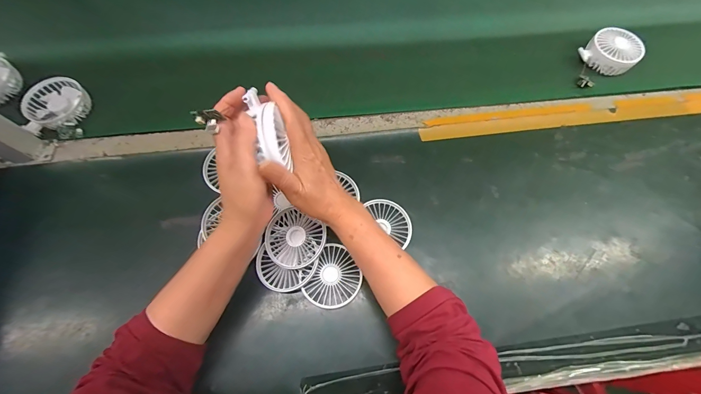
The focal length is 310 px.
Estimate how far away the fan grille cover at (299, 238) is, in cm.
44.7
